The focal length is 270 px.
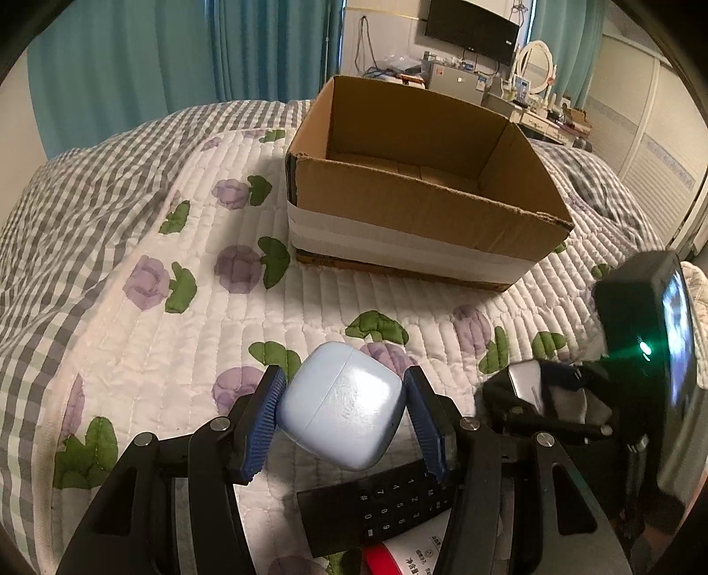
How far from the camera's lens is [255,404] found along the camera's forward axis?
85mm

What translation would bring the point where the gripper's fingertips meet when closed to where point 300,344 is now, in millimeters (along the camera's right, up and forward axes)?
(-29, 6, 53)

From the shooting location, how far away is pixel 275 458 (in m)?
0.12

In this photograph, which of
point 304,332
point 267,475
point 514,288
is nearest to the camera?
point 267,475

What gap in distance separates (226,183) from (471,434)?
0.30 m

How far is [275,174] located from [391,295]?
190 mm

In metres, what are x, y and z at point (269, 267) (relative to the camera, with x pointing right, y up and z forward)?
(-0.062, 0.029, 0.220)

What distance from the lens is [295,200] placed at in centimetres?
16.8

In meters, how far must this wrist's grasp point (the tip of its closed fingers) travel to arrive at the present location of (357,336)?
0.07

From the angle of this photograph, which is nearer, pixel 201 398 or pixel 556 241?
pixel 201 398

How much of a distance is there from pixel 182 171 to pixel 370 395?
0.30 meters

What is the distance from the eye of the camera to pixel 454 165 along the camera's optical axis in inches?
11.96

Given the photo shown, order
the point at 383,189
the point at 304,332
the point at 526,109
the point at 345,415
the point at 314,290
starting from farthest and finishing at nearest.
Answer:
the point at 526,109 > the point at 314,290 > the point at 304,332 > the point at 383,189 > the point at 345,415

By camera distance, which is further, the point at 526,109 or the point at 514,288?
the point at 526,109

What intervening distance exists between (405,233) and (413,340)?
0.08m

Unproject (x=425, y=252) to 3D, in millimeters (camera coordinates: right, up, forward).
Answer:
(62, 38, 197)

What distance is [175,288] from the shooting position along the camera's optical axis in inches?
6.71

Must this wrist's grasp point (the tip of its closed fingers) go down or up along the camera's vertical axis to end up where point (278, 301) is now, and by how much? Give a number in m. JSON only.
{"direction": "up", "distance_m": 0.036}

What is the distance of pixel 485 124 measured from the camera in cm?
24.2

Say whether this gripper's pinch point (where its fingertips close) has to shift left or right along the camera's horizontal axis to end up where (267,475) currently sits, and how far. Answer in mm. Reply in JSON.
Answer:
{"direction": "left", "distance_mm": 39}

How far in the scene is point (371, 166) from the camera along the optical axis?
303mm

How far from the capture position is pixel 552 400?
145 millimetres

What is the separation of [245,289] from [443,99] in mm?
290

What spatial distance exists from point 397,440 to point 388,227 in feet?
0.45

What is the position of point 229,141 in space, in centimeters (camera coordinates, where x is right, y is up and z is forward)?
(-15.4, 21.9, 29.8)

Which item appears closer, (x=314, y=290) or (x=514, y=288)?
(x=314, y=290)

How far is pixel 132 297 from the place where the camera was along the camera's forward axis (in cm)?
13.5
